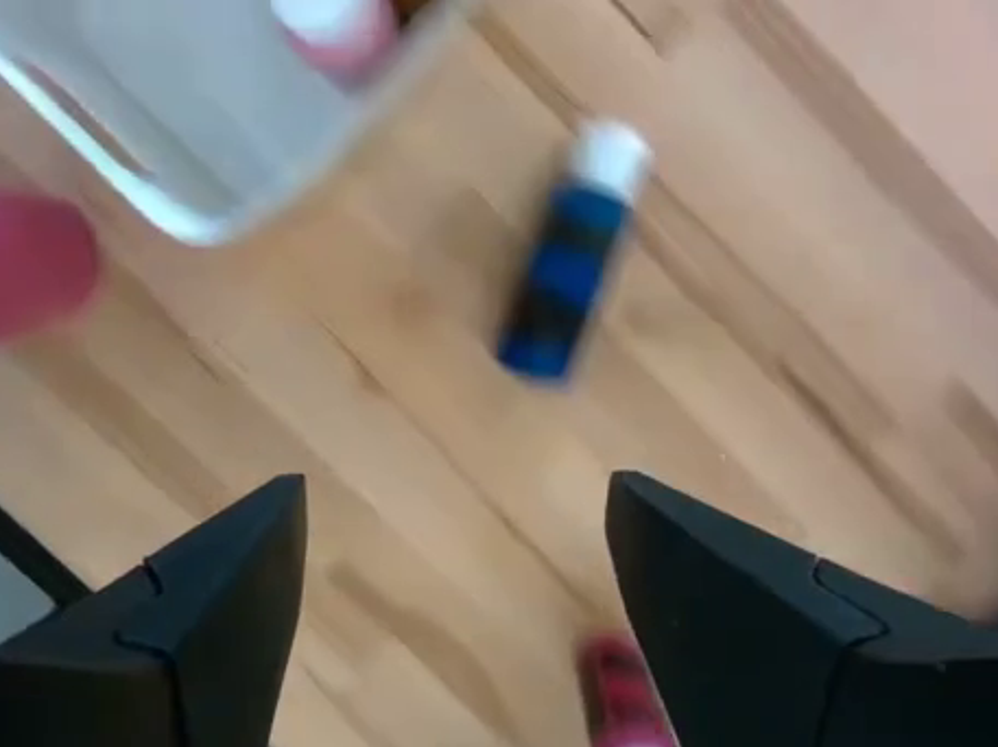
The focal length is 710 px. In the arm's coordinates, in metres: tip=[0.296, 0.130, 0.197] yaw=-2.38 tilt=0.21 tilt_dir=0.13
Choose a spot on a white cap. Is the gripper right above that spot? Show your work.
White cap: at (612, 156)
Going straight down, the gripper lands at: (513, 328)
Error right in the image ≈ 0.035 m
Error up in the image ≈ 0.065 m
Image right, in the arm's axes = (cos(yaw), sin(yaw)) = (cos(-2.38), sin(-2.38)) = (-0.724, -0.690)
Image up, in the arm's axes = (-sin(yaw), cos(yaw)) = (0.690, -0.724)
Move = error right × image right + error up × image up = 0.035 × (-0.724, -0.690) + 0.065 × (0.690, -0.724) = (0.020, -0.071) m
Goal = tip + move = (0.296, 0.130) + (0.020, -0.071) = (0.316, 0.059) m
Distance to move = √(0.020² + (-0.071)²) = 0.074 m
Lined up (within 0.02 m)? 0.074 ≥ 0.02, so no
